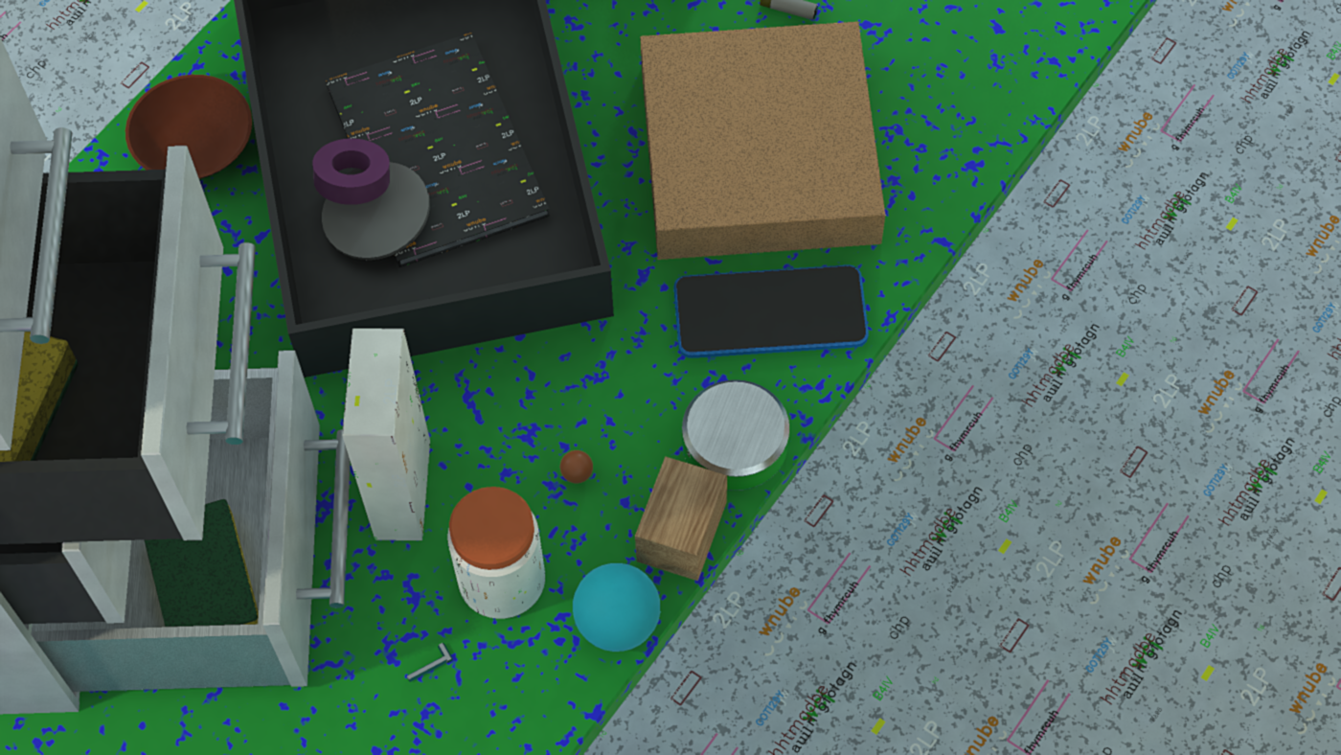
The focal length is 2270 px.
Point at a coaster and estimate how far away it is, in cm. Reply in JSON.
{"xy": [379, 217], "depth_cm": 190.5}
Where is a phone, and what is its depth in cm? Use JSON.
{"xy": [770, 311], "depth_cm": 187.4}
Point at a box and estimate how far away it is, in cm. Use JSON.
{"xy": [387, 433], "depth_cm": 162.5}
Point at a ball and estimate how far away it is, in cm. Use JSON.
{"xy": [576, 467], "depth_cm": 179.2}
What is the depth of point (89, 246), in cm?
155.4
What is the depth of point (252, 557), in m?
1.775
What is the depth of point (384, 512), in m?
1.743
